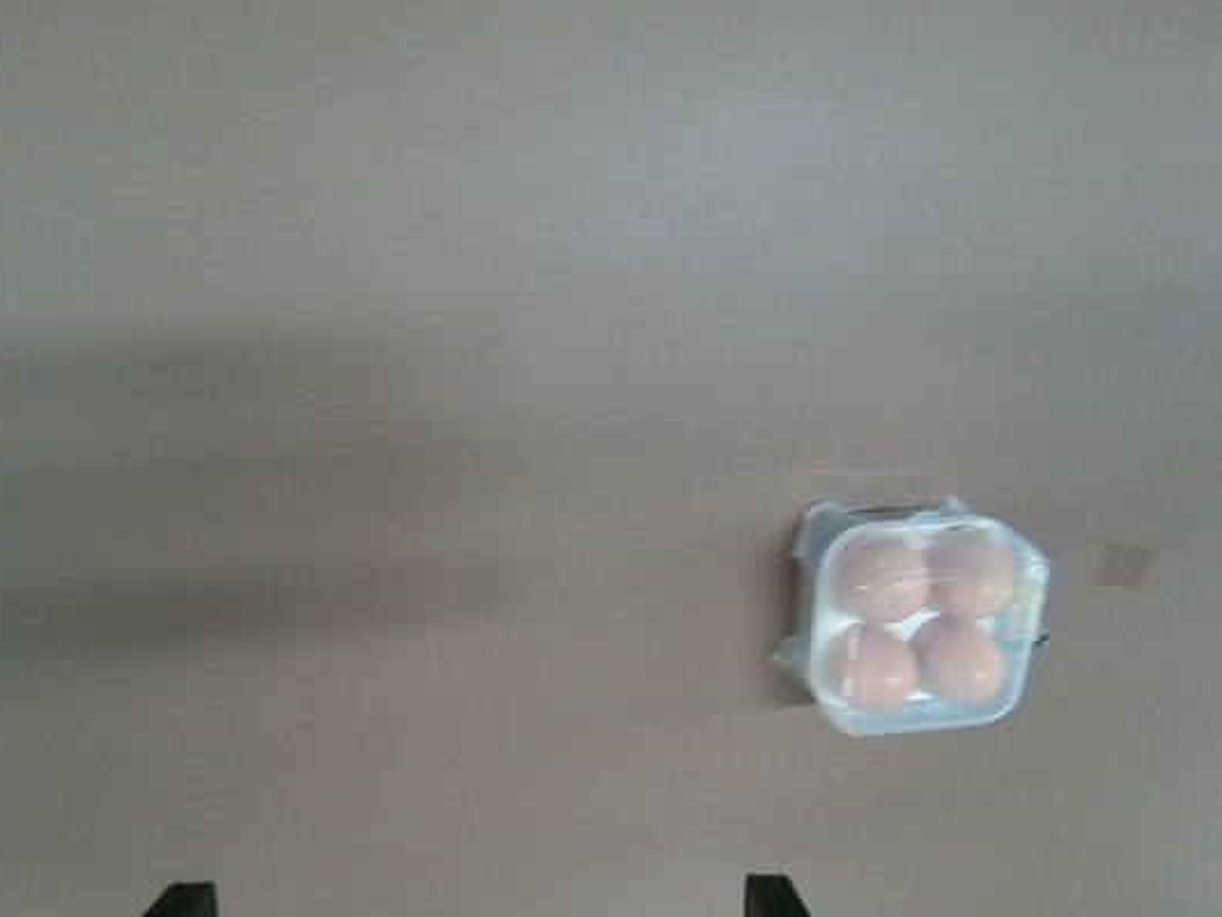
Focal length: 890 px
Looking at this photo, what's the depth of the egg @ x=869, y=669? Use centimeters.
42.5 centimeters.
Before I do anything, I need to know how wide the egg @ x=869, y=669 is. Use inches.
About 1.8 inches, judging by the image.
